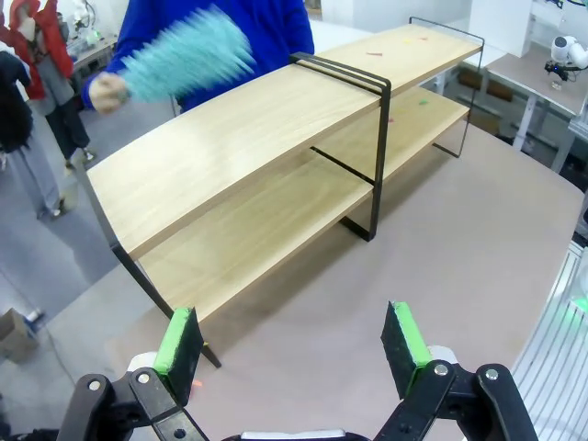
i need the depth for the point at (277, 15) Depth: 0.725 m.
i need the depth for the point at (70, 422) Depth: 0.065 m.
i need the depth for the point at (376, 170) Depth: 0.565 m.
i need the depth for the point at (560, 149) Depth: 1.370 m.
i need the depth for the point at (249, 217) Depth: 0.570 m.
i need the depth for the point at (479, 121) Depth: 2.313 m.
